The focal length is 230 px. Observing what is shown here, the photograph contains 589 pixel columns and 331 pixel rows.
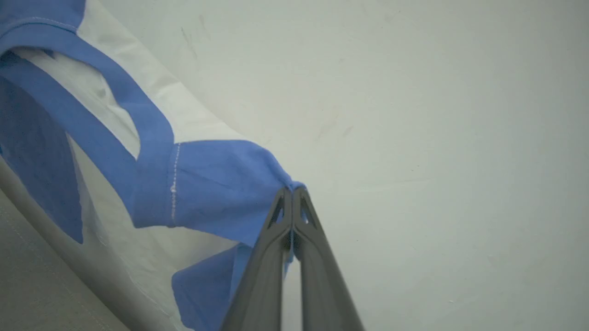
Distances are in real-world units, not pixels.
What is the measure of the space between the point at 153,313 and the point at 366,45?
0.47 m

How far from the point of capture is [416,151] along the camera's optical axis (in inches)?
6.97

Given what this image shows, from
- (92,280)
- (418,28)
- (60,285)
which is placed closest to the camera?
(418,28)

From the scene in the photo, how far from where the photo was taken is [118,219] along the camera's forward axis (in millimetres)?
322

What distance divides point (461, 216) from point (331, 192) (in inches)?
4.18

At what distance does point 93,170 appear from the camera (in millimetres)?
302

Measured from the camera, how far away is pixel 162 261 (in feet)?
1.02

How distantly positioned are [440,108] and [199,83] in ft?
0.68

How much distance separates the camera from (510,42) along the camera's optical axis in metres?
0.14

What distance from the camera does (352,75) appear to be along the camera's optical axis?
0.579 feet

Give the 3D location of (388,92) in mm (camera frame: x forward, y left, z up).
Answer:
(172, -73, 55)

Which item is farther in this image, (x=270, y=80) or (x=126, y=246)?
(x=126, y=246)

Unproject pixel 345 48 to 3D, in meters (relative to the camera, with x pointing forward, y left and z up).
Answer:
(0.173, -0.041, 0.089)

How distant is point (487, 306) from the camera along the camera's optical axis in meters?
0.19

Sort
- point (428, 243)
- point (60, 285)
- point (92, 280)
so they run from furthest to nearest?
point (92, 280) > point (60, 285) > point (428, 243)

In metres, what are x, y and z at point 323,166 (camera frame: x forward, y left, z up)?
(0.204, -0.028, -0.001)

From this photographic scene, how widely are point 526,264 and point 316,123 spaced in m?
0.21

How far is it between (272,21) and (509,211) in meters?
0.24

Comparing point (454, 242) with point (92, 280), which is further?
point (92, 280)

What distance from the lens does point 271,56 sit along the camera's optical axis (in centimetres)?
19.1

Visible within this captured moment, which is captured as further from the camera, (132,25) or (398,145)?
(132,25)

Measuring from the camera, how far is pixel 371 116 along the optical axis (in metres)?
0.18
